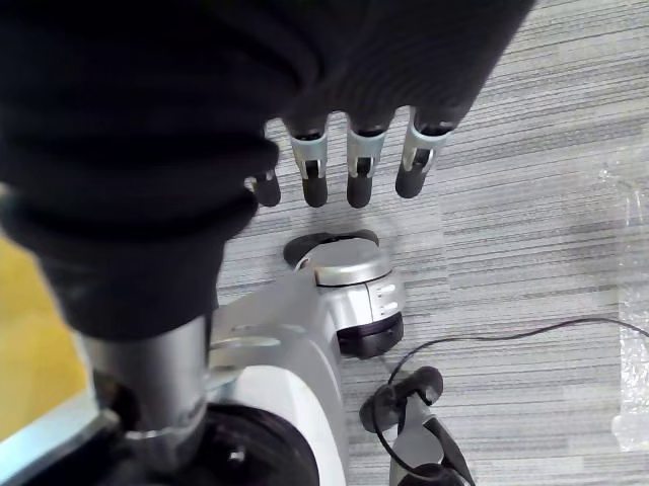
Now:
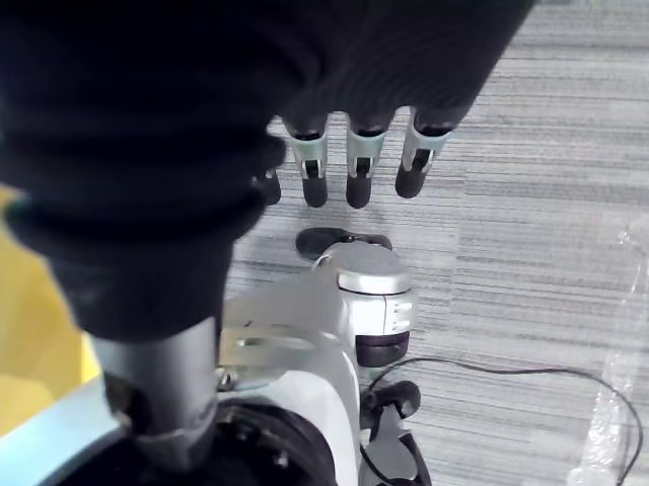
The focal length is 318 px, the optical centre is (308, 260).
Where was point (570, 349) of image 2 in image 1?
[580, 298]
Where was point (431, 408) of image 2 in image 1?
[456, 388]
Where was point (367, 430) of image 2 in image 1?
[395, 425]
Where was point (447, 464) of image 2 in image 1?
[487, 440]
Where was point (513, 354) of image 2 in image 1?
[524, 316]
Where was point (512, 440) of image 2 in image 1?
[545, 402]
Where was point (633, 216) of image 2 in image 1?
[608, 151]
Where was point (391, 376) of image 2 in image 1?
[409, 365]
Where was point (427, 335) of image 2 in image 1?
[433, 317]
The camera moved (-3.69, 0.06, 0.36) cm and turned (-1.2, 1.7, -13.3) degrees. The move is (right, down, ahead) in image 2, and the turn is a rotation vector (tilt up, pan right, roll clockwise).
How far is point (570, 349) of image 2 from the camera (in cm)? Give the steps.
Match in image 1: (580, 298)
Lens distortion: small
Without the rotation = (580, 298) rotated by (1.2, -1.7, 13.3) degrees = (548, 349)
Shift in x = 548 - 570 = -22 px
Pixels from centre = 548 - 308 = 240 px
Depth = (focal length * move right - pixels from centre * move ahead) / shift = (318 * (-3.69) - 240 * 0.36) / (-22) = (-1173.42 - 86.4) / (-22) = -1259.82 / (-22) = 57.3 cm
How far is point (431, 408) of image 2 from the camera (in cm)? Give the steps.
Match in image 1: (456, 388)
Lens distortion: small
Without the rotation = (456, 388) rotated by (1.2, -1.7, 13.3) degrees = (412, 408)
Shift in x = 412 - 431 = -19 px
Pixels from centre = 412 - 308 = 104 px
Depth = (focal length * move right - pixels from centre * move ahead) / shift = (318 * (-3.69) - 104 * 0.36) / (-19) = (-1173.42 - 37.44) / (-19) = -1210.86 / (-19) = 63.7 cm
